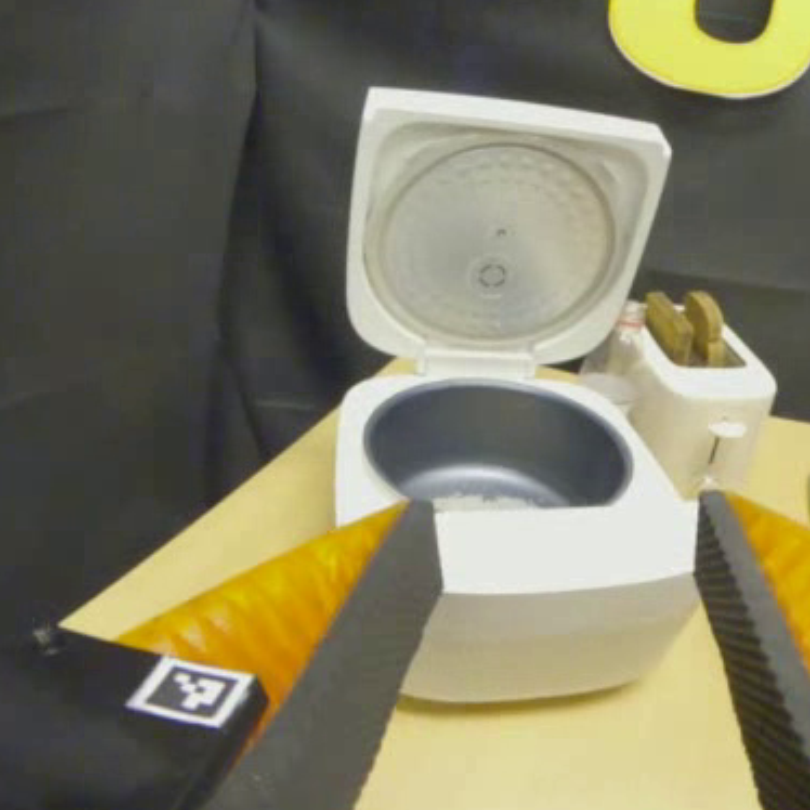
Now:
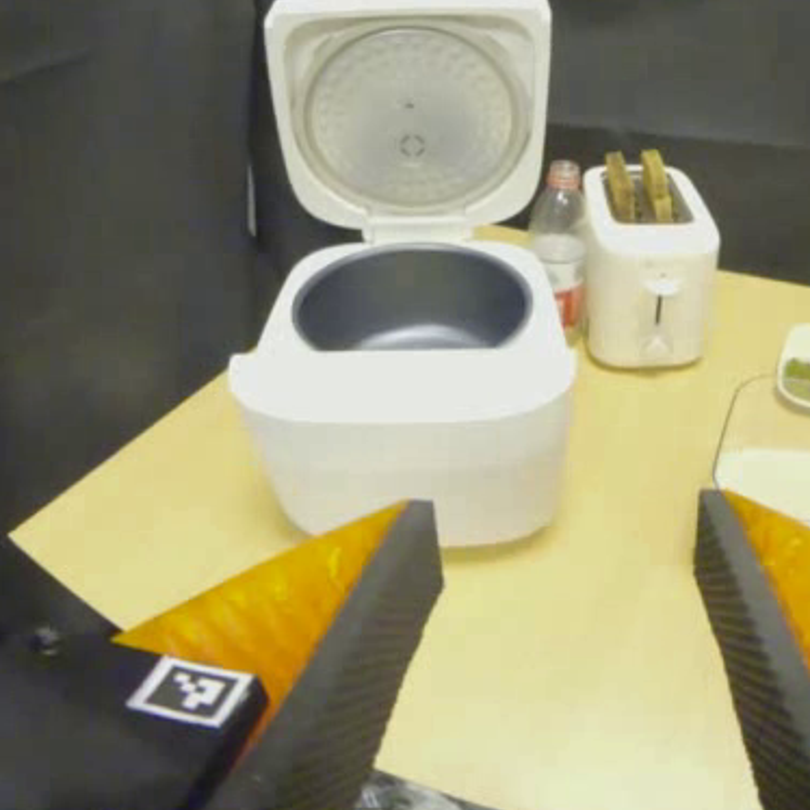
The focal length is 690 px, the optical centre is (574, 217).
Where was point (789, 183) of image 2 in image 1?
[804, 325]
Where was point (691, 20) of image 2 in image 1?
[722, 158]
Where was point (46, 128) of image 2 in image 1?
[18, 185]
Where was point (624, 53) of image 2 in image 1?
hidden
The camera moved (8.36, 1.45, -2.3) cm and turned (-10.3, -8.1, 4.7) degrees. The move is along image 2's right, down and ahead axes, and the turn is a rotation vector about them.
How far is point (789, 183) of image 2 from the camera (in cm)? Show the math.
Same point in image 1: (804, 325)
Lens distortion: too large to triangulate
Depth ≈ 53.9 cm
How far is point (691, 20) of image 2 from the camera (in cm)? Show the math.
Same point in image 1: (722, 158)
Lens distortion: too large to triangulate
Depth ≈ 49.1 cm
